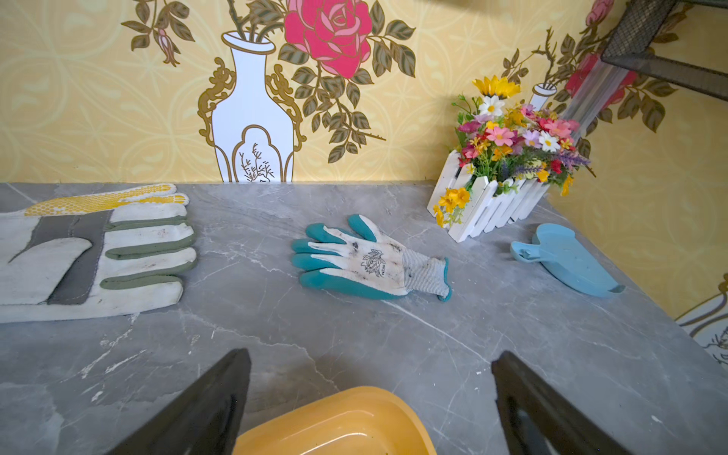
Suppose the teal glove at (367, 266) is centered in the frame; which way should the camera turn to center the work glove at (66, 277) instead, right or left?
Left
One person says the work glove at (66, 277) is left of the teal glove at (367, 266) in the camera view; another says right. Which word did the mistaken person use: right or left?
Right
